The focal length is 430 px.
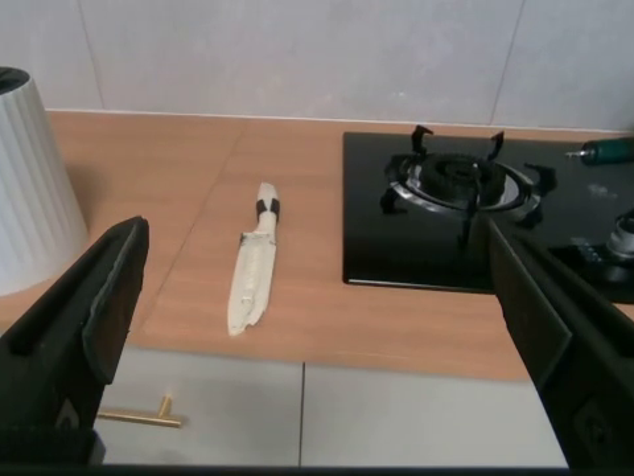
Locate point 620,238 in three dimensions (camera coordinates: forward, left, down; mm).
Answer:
(543, -360, 1)

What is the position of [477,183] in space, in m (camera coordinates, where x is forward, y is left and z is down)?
(0.619, -0.222, -0.076)

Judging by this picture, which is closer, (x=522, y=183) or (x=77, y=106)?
(x=522, y=183)

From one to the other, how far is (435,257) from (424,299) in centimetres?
7.3

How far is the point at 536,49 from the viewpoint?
81.0 cm

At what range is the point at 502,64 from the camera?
0.83 m

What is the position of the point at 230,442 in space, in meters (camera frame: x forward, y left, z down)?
(0.549, 0.112, 0.263)

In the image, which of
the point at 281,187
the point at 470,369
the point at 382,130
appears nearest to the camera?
the point at 470,369

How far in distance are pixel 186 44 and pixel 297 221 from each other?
481 mm

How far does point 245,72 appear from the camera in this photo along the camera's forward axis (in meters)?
0.84

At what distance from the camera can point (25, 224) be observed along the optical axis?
15.77 inches

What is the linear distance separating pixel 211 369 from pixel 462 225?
357mm

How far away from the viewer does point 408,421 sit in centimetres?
49.1

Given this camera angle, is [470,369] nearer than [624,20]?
Yes

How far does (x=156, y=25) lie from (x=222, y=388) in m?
0.68

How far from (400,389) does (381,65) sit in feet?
2.01

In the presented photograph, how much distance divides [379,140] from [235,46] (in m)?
0.33

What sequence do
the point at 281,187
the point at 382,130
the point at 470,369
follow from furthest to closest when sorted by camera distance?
the point at 382,130, the point at 281,187, the point at 470,369

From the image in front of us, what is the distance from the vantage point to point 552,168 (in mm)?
713

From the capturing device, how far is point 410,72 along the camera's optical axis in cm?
83.5

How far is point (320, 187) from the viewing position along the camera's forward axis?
635 mm

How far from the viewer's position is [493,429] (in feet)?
1.63

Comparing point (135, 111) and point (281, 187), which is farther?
point (135, 111)
